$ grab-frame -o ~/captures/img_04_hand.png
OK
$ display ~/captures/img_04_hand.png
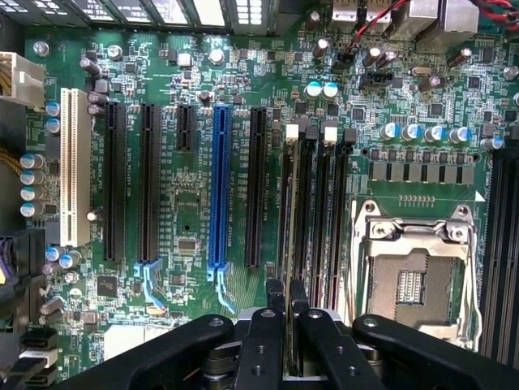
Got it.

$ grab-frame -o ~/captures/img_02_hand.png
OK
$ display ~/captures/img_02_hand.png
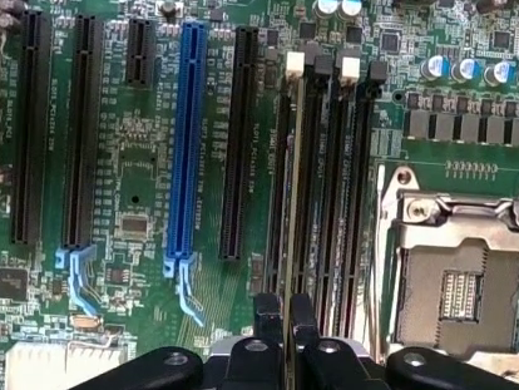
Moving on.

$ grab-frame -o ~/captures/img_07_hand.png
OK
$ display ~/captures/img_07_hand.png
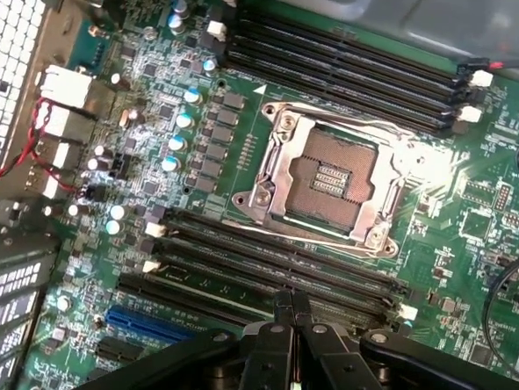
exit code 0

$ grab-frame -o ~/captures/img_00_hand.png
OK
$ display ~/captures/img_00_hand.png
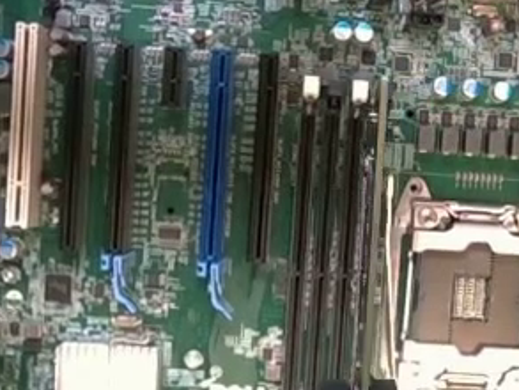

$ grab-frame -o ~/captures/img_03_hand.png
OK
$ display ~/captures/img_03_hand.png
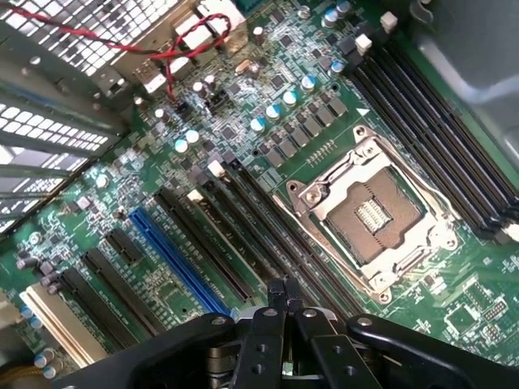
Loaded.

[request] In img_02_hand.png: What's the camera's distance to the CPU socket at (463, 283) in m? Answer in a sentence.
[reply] The CPU socket at (463, 283) has a depth from the camera of 0.206 metres.
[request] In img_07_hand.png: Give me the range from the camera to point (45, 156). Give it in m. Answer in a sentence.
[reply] Looking through the camera, point (45, 156) is about 0.193 metres away.
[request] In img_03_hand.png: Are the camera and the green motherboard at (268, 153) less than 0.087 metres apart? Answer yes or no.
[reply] no
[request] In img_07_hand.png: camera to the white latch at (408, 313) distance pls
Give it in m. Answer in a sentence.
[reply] Measured from the camera, the white latch at (408, 313) is 0.186 metres away.
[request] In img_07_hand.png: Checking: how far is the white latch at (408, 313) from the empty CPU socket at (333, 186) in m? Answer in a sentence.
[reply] A string stretched from the white latch at (408, 313) to the empty CPU socket at (333, 186) would measure 0.082 metres.
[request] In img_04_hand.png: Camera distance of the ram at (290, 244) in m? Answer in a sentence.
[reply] Looking through the camera, the ram at (290, 244) is about 0.182 metres away.
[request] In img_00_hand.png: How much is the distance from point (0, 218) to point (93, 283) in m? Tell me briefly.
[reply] Straight-line distance, point (0, 218) to point (93, 283): 0.048 metres.
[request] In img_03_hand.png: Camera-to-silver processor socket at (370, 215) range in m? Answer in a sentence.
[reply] Seen from the camera, the silver processor socket at (370, 215) lies at a depth of 0.205 metres.
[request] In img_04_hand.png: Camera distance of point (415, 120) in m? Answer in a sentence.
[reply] The camera's distance to point (415, 120) comes out to 0.185 metres.
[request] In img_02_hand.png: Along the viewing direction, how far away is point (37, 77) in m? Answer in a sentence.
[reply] The camera's distance to point (37, 77) comes out to 0.182 metres.
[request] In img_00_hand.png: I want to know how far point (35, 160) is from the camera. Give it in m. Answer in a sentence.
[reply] Seen from the camera, point (35, 160) lies at a depth of 0.302 metres.
